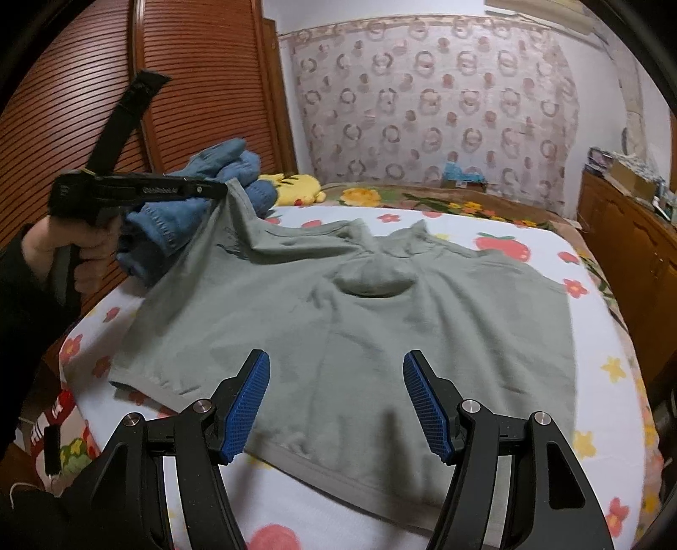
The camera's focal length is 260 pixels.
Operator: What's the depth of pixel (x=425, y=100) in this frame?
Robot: ~57.0 inches.
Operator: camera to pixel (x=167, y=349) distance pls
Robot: ~8.2 inches.
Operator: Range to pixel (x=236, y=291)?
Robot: ~10.3 inches.
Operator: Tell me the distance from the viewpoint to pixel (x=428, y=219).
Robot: ~14.1 inches.
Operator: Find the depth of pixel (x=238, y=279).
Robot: ~10.9 inches.
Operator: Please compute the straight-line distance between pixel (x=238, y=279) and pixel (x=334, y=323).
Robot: ~5.1 inches.
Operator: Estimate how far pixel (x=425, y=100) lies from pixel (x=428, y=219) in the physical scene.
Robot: ~69.2 inches.
